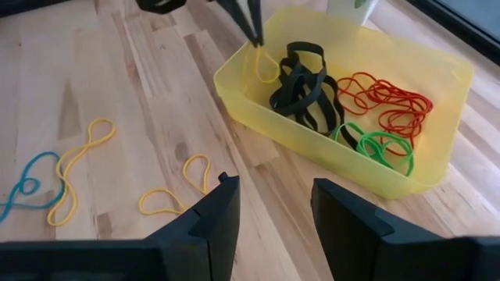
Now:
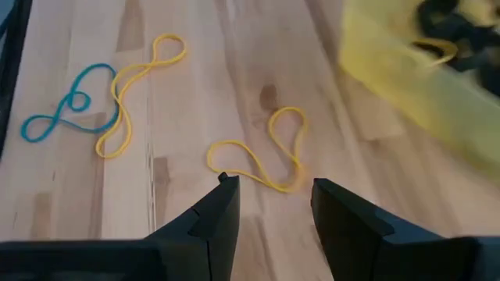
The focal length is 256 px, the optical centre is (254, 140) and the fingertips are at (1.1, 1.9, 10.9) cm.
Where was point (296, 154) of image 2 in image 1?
[205, 188]
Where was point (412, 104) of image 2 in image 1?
[280, 134]
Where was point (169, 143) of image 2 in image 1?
[108, 201]
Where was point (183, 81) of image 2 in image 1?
[115, 152]
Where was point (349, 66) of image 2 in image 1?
[234, 116]
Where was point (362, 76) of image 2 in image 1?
[244, 121]
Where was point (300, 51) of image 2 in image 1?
[200, 112]
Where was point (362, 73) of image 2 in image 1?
[243, 119]
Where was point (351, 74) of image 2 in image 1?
[238, 121]
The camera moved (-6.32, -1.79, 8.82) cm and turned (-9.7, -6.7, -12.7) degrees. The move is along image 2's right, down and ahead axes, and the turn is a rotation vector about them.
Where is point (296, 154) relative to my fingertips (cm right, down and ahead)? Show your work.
In image 1: (205, 188)
Lens distortion: small
Without the rotation = (205, 188) rotated by (9.7, 6.7, 12.7) degrees = (231, 136)
Parallax in x = 231 - 296 = -65 px
Pixels from centre = 231 - 254 = -23 px
Depth = (focal length * move right - pixels from centre * move ahead) / parallax = (256 * (-6.32) - (-23) * 8.82) / (-65) = (-1617.92 - (-202.86)) / (-65) = -1415.06 / (-65) = 21.8 cm
Right of the camera = (x - centre x) * depth / focal length = (296 - 254) * 21.8 / 256 = 3.6 cm
Down from the camera = (y - centre y) * depth / focal length = (154 - 140) * 21.8 / 256 = 1.2 cm
From the fingertips = (right, down, depth) - fingertips = (3.6, 1.2, 21.8) - (1.1, 1.9, 10.9) = (2.5, -0.7, 10.9) cm
Would the fingertips close on that exact spot? no
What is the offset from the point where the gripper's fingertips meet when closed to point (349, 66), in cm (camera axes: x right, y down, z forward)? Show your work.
In image 1: (234, 116)
Lens distortion: small
Without the rotation = (234, 116) rotated by (9.7, 6.7, 12.7) degrees = (274, 71)
Parallax in x = 274 - 349 = -75 px
Pixels from centre = 274 - 254 = 20 px
Depth = (focal length * move right - pixels from centre * move ahead) / parallax = (256 * (-6.32) - 20 * 8.82) / (-75) = (-1617.92 - 176.4) / (-75) = -1794.32 / (-75) = 23.9 cm
Right of the camera = (x - centre x) * depth / focal length = (349 - 254) * 23.9 / 256 = 8.9 cm
Down from the camera = (y - centre y) * depth / focal length = (66 - 140) * 23.9 / 256 = -6.9 cm
From the fingertips = (right, down, depth) - fingertips = (8.9, -6.9, 23.9) - (1.1, 1.9, 10.9) = (7.8, -8.8, 13.0) cm
Would the fingertips close on that exact spot? no
